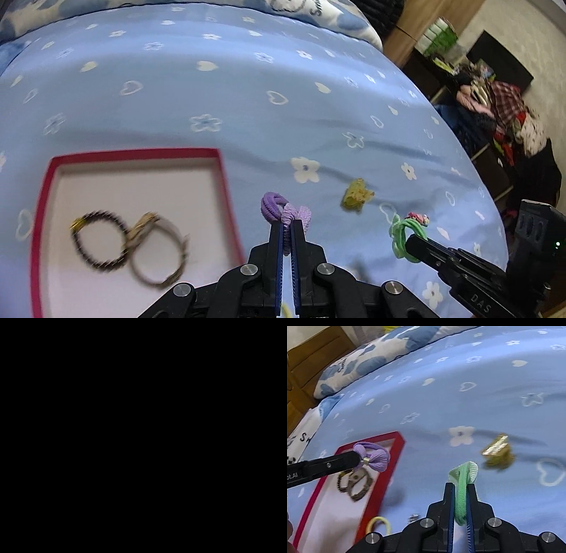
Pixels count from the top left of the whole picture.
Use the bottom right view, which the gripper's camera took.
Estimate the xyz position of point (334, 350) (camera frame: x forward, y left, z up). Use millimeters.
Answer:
(1329, 888, 806)

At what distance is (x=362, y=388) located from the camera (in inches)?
31.18

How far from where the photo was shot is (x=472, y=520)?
7.3 centimetres

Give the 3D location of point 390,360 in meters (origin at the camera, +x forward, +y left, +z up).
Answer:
(0.901, 0.213, 0.435)

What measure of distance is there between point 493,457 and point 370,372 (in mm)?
968

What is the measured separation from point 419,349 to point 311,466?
852 millimetres

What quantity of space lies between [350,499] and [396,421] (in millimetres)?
198

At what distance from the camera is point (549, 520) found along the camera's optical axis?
123mm

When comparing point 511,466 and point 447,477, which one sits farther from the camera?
point 447,477

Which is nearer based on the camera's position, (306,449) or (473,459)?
(473,459)

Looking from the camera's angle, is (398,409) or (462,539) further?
(398,409)

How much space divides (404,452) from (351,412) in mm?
431

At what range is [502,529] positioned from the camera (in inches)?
2.49

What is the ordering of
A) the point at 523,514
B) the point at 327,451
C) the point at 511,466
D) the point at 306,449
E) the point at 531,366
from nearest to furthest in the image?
the point at 523,514, the point at 511,466, the point at 531,366, the point at 327,451, the point at 306,449

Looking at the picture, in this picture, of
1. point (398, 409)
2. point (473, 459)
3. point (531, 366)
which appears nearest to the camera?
point (473, 459)

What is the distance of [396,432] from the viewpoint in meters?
0.325

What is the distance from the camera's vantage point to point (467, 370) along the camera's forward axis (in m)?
0.416

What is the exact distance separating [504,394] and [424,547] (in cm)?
29.0

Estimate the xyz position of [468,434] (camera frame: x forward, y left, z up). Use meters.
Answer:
(0.263, -0.064, 0.008)

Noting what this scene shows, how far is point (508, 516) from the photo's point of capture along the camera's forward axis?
0.497 feet

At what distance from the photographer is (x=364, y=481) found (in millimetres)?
310

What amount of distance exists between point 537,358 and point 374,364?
0.870 m

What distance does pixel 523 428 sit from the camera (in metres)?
0.218
